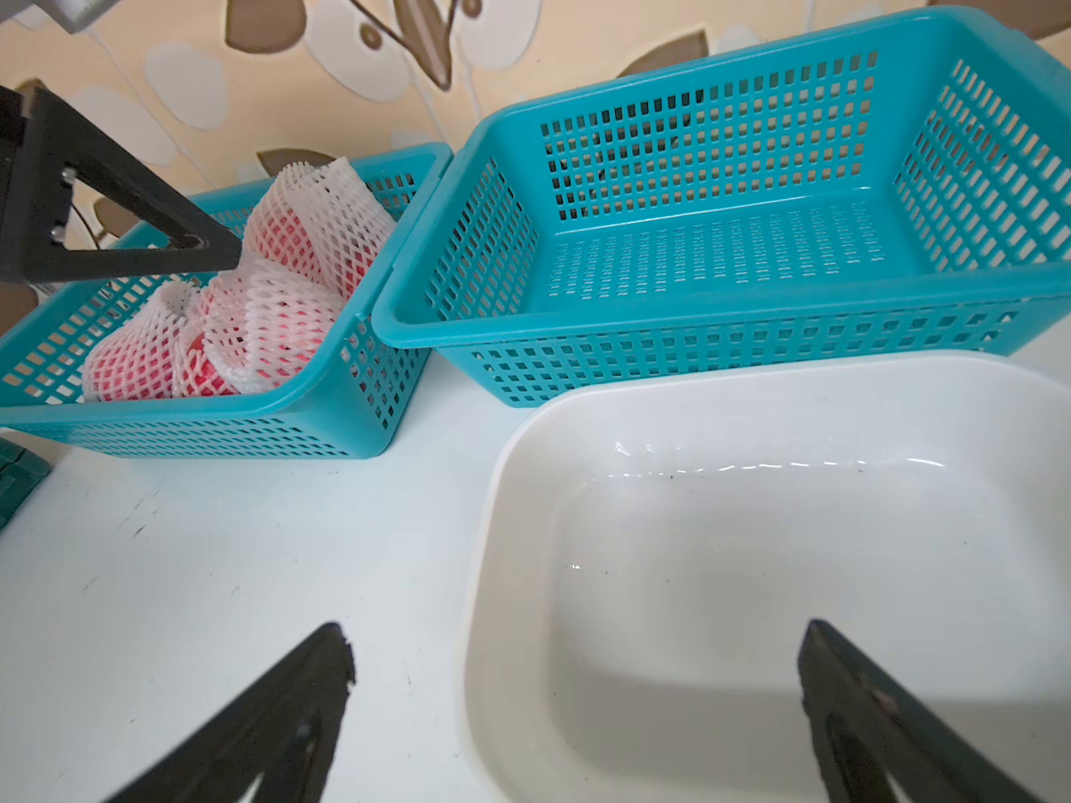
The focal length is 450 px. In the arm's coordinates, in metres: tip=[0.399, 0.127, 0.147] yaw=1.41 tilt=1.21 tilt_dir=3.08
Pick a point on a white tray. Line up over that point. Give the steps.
White tray: pixel (924, 500)
Going straight down, the gripper lands at: (647, 741)
Gap right in the picture ≈ 0.143 m
Gap up in the picture ≈ 0.085 m
Picture right, in the arm's axes = (cos(yaw), sin(yaw)) = (cos(1.41), sin(1.41)) = (0.160, 0.987)
Picture up, in the arm's axes = (-sin(yaw), cos(yaw)) = (-0.987, 0.160)
Move = gap right × picture right + gap up × picture up = 0.143 × (0.160, 0.987) + 0.085 × (-0.987, 0.160) = (-0.061, 0.155) m
New position = tip + move = (0.399, 0.127) + (-0.061, 0.155) = (0.338, 0.282) m
Distance to move = √((-0.061)² + 0.155²) = 0.167 m
Lined up to begin with (within 0.02 m)? 0.167 ≥ 0.02, so no
